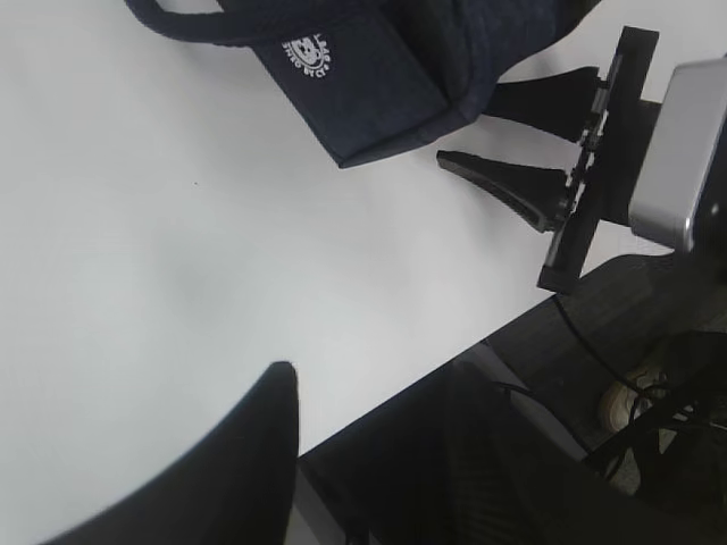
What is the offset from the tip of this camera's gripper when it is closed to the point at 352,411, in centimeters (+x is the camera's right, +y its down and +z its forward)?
(-1.1, 7.7, 26.4)

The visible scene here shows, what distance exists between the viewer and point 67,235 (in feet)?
1.053

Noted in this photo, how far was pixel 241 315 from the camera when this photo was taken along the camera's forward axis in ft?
1.166

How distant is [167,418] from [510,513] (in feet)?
1.030

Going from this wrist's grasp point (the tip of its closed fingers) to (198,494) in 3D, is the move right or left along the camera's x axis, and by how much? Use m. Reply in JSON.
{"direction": "left", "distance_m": 0.023}

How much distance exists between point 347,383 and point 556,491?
31.7cm

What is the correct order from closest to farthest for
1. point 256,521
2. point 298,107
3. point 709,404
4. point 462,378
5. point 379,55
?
point 256,521, point 462,378, point 379,55, point 298,107, point 709,404

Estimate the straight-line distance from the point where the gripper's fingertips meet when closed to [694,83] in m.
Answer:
0.190

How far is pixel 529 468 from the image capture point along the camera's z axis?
3.06 inches

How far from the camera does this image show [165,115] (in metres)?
0.332

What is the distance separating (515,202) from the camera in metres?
0.308

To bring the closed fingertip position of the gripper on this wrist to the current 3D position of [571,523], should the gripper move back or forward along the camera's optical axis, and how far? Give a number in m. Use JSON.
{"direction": "back", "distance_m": 0.056}

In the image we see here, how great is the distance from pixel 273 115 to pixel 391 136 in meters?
0.097

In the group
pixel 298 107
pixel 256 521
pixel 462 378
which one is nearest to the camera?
pixel 256 521

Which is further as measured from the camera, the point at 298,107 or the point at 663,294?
the point at 663,294

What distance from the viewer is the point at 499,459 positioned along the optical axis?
0.266ft

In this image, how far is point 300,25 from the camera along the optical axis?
0.196 metres

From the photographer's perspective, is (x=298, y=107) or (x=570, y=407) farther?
(x=570, y=407)

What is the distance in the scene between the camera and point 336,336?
37.7 centimetres

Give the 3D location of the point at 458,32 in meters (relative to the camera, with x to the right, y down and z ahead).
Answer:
(0.032, -0.075, 0.191)

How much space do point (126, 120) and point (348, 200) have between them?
14.1cm

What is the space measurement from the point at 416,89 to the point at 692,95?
11.0 cm

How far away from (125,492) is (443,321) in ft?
0.758

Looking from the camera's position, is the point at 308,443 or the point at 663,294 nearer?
the point at 308,443

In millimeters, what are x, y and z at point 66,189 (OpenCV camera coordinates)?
(-169, -37, 319)

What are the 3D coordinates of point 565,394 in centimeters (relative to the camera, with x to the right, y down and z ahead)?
(46.5, 32.7, 130.7)

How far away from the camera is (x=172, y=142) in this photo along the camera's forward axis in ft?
1.095
